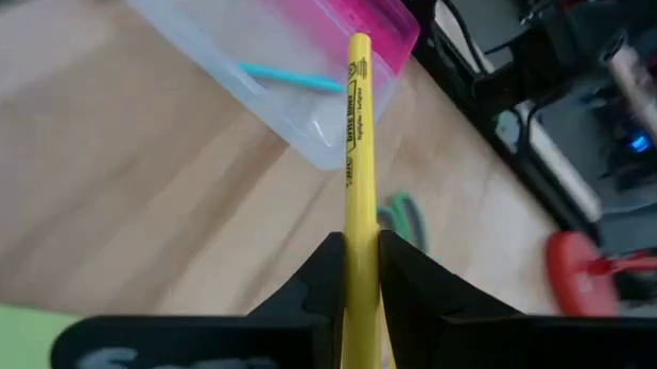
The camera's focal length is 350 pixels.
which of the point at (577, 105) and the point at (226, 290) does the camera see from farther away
point at (577, 105)
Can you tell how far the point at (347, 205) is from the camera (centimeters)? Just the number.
10.8
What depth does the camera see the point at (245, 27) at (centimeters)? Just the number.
30.1
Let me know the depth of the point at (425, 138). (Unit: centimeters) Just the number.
41.1
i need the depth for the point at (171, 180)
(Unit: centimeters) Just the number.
22.5
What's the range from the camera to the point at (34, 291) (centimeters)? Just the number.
16.9
